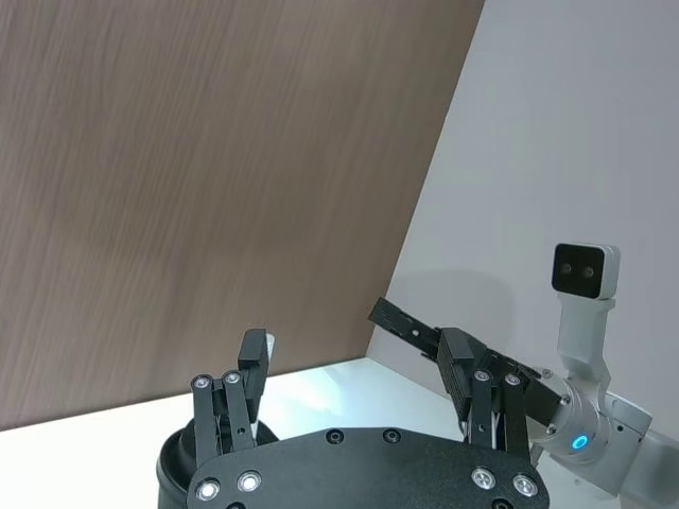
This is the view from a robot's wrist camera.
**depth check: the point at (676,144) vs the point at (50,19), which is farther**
The point at (676,144).

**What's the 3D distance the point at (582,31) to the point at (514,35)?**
Approximately 117mm.

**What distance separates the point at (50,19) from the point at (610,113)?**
Approximately 778mm.

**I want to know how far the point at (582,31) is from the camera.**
Approximately 726mm.

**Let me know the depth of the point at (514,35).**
Approximately 791mm.

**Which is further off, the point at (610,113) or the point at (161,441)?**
The point at (610,113).

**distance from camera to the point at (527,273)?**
Approximately 752mm.

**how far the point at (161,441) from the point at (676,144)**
Approximately 827mm.

